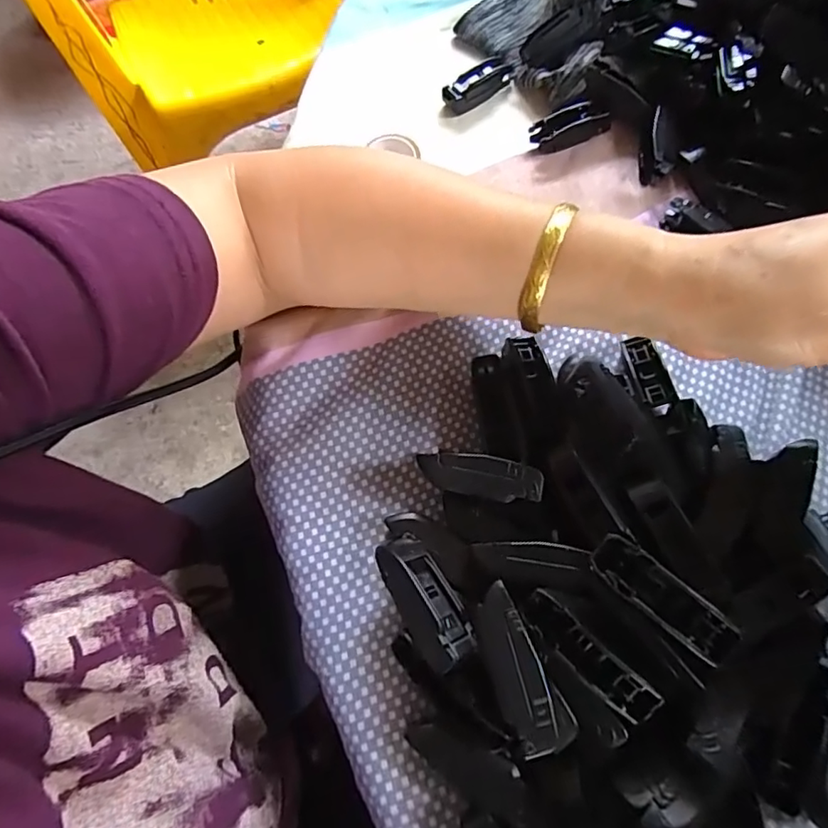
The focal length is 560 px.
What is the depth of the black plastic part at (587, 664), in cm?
20.4
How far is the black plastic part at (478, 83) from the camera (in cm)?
35.7
